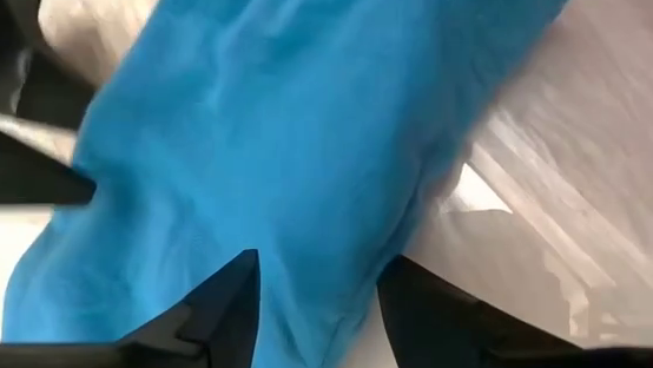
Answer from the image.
the teal garment @ [289, 103] depth (cm) ... 14.2
TCP correction for the teal garment @ [289, 103] (cm; count right and down as positive) ... -0.8, -4.1
